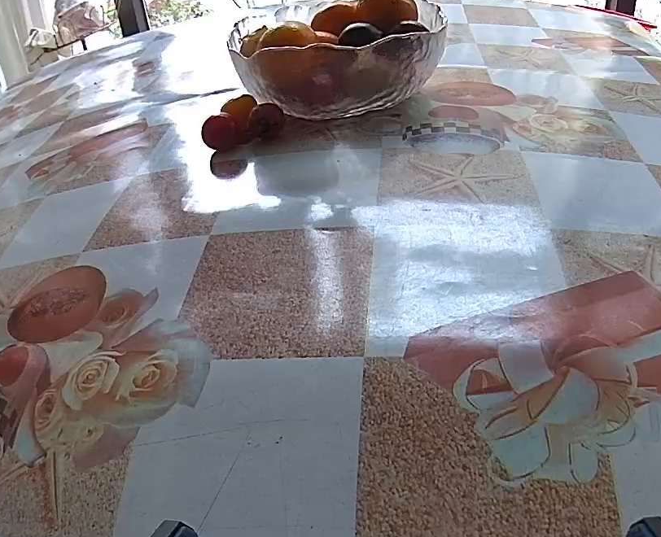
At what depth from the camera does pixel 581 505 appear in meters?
0.100

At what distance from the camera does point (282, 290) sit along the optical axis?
0.171 meters

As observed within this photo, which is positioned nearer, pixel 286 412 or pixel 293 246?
pixel 286 412

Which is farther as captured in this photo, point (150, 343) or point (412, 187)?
point (412, 187)

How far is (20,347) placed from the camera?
0.573 feet

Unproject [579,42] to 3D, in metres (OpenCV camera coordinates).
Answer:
(0.201, -0.211, 0.368)

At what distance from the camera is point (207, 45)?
0.448 metres

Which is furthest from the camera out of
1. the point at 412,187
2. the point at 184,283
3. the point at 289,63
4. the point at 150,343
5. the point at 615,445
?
the point at 289,63

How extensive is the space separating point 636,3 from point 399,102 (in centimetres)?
174.6

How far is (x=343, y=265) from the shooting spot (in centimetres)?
17.6

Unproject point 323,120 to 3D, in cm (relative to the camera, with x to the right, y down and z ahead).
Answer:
(-0.6, -8.3, 27.2)

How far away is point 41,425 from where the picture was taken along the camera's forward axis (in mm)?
144

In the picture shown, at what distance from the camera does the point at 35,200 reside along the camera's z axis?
270 mm

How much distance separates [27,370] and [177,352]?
0.222 feet

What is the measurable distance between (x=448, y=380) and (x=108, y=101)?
14.90 inches

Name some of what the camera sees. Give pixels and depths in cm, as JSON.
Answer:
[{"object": "bowl", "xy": [339, 52], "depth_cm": 23.7}]

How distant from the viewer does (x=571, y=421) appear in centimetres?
11.8

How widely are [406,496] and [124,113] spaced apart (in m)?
0.341
